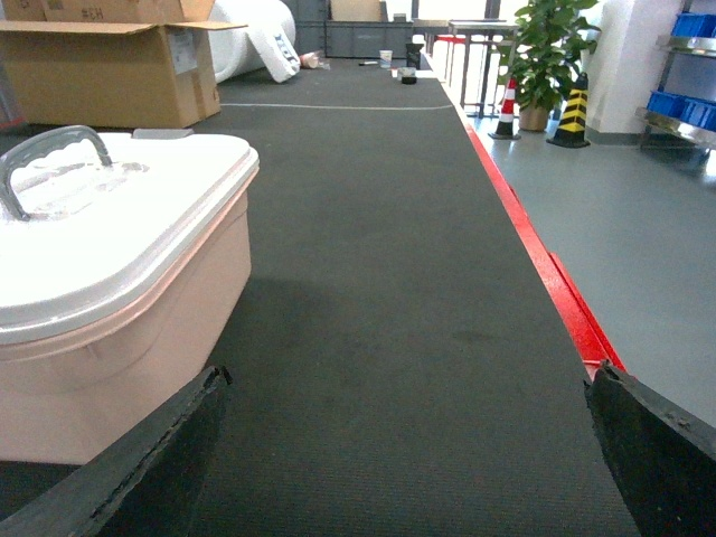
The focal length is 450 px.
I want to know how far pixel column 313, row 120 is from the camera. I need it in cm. 130.3
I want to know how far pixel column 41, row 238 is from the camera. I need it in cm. 27.6
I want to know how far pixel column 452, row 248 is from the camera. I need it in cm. 62.6
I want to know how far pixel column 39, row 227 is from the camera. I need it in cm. 29.1
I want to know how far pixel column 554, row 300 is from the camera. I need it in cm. 51.5
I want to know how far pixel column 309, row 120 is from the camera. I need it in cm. 130.3
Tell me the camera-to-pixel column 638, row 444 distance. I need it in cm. 8.3
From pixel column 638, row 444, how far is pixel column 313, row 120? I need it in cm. 133.0
